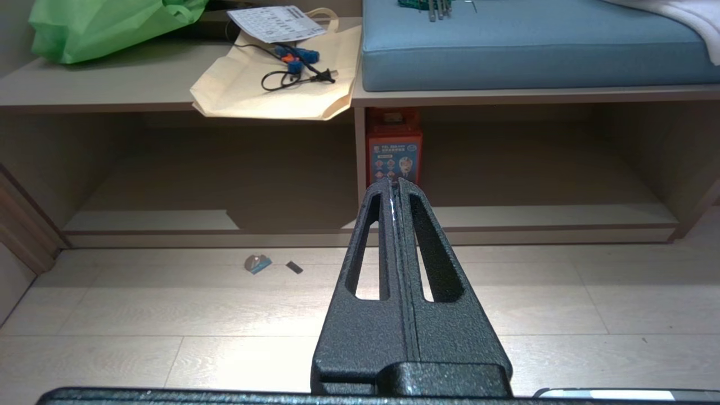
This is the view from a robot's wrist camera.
Can you measure the surface at (x=594, y=130) to the surface at (x=577, y=367)? Reply in plain English.
It's about 0.801 metres.
please estimate depth for the surface at (x=228, y=175)
Reply in plain English.
Depth: 1.083 metres.
Give me the depth of the surface at (x=287, y=316). Reply in plain English.
The surface at (x=287, y=316) sits about 0.833 metres away.
distance from camera to the surface at (x=525, y=270)? Reply in plain English.
I'd say 0.905 metres.
Need depth of the surface at (x=181, y=265) from the camera. Reply in plain English.
I'd say 0.946 metres.
From where this photo was taken, how far away is the surface at (x=501, y=33)? Reply in plain English.
0.667 metres, roughly.
